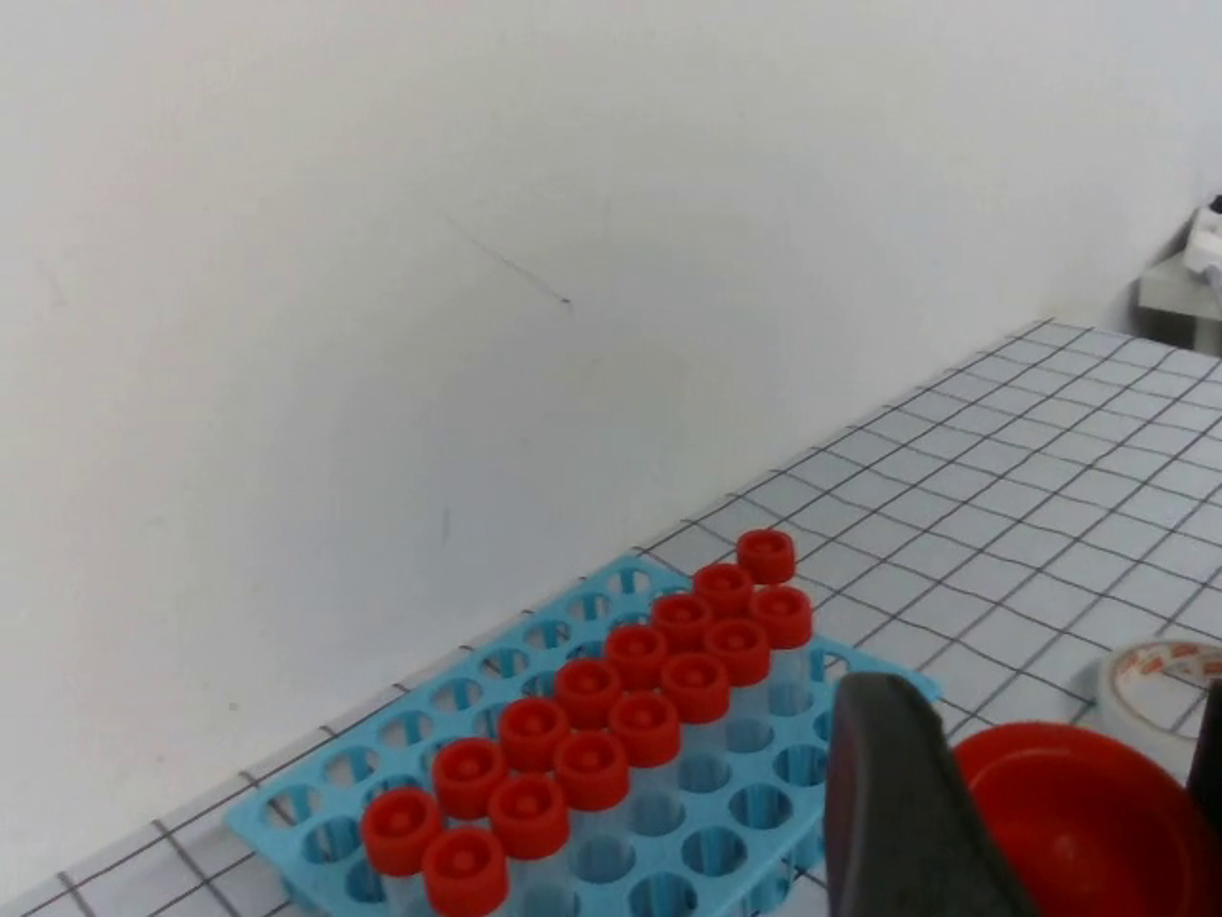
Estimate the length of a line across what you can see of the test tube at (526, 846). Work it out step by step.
Actual span ≈ 2.2 cm
Opposite edges: (504, 849), (565, 843)
Span in pixels = √((565 − 504)² + (849 − 843)²) = 61 px
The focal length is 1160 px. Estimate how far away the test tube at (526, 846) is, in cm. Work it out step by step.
Distance = focal length × actual span ÷ span in pixels = 1160 × 2.2 ÷ 61 = 41.8 cm
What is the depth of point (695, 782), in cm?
48.9
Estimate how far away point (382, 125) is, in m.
0.536
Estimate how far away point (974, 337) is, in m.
0.942
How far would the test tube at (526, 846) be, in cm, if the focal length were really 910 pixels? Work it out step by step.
Distance = focal length × actual span ÷ span in pixels = 910 × 2.2 ÷ 61 = 32.8 cm
